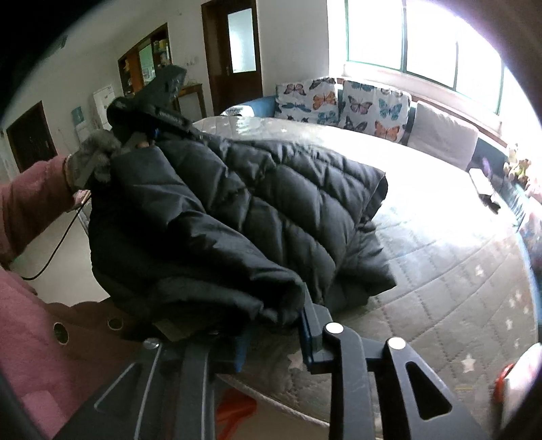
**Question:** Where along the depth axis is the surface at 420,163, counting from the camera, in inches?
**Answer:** Approximately 17.2 inches.

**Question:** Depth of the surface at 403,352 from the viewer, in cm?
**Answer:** Approximately 5.9 centimetres.

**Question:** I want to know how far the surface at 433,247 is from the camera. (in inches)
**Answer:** Approximately 9.5 inches.

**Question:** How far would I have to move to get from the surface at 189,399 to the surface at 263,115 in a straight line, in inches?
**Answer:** Approximately 81.2 inches.

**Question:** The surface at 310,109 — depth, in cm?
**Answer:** Approximately 167.1 centimetres.

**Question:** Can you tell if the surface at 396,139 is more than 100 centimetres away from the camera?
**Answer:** Yes.

